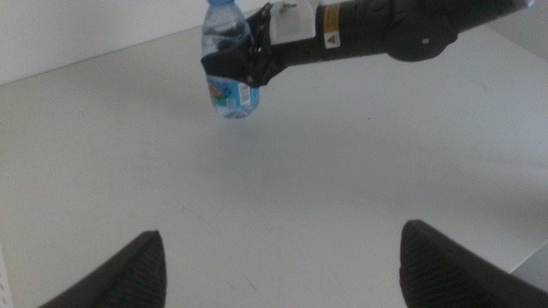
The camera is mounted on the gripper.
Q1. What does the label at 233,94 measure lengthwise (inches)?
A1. ~2.2 inches

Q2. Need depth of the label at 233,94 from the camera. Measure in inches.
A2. ~18.2 inches

